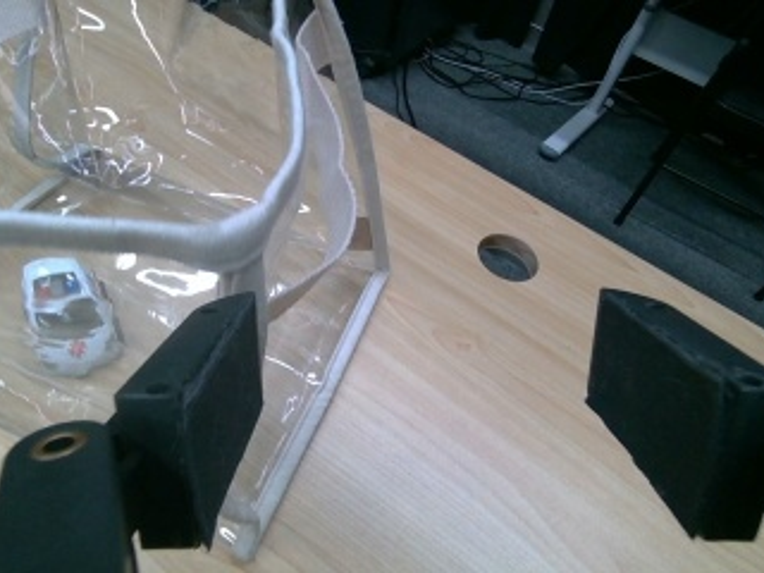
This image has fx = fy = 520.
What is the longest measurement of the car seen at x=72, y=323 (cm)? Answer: About 6.4 centimetres.
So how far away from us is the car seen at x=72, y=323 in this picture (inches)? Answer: Its depth is about 11.1 inches.
